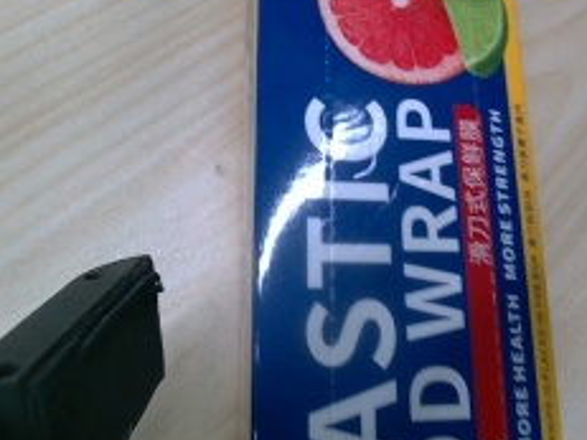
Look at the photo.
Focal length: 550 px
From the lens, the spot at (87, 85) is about fourteen centimetres away.
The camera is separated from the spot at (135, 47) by fifteen centimetres.
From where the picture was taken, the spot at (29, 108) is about fourteen centimetres away.
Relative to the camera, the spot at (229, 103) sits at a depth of fifteen centimetres.
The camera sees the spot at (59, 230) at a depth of thirteen centimetres.
